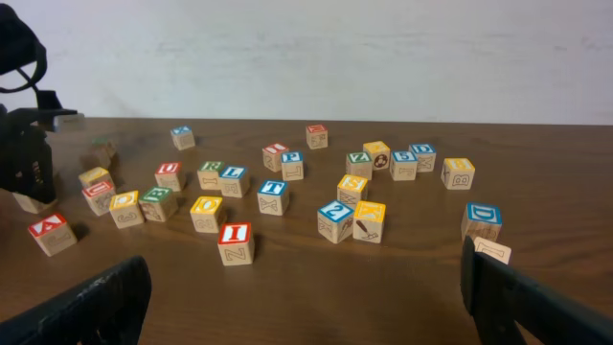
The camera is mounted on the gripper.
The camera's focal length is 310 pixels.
[request] Rotate the picture 270 degrees clockwise. Does the wooden cube located at (237, 245) end up above or below the J-marked block located at (335, 215)?
[reply] below
[request] If the picture were gradually cropped from its right side, which of the J-marked block located at (335, 215) or the red-lettered block located at (169, 173) would survive longer?
[reply] the red-lettered block
